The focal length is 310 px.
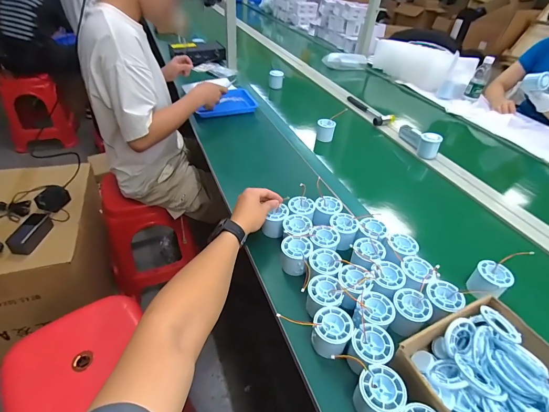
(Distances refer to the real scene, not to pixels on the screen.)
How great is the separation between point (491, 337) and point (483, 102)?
1.146 metres

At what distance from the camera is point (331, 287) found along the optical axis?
48.9 centimetres

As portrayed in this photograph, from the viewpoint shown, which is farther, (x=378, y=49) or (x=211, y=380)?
(x=378, y=49)

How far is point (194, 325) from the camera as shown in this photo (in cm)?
37.1

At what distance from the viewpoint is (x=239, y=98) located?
114.8 cm

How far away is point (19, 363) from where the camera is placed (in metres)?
0.666

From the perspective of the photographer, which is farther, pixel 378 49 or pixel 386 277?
pixel 378 49

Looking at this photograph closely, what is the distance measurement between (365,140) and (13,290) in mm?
1705

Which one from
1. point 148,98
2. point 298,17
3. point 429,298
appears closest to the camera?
point 429,298

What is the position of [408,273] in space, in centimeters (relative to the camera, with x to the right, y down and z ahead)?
(22.0, 11.0, 50.9)

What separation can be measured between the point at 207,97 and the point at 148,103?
200 mm

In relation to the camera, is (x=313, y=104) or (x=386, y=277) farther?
(x=313, y=104)

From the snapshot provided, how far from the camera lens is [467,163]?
134.5cm

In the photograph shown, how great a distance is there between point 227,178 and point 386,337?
0.631 metres

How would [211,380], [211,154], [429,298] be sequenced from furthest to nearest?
1. [211,380]
2. [211,154]
3. [429,298]

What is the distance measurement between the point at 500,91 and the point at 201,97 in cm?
126.5

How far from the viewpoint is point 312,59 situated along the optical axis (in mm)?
2183

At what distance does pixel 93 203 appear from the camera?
118.2 cm

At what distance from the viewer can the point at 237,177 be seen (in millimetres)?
927

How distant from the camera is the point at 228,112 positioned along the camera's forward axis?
3.458 feet

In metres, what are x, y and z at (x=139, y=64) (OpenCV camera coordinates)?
(-0.342, -0.360, 0.788)

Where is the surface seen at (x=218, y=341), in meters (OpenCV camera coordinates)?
(-0.206, 0.500, 1.141)

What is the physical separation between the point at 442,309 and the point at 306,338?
21.0 centimetres
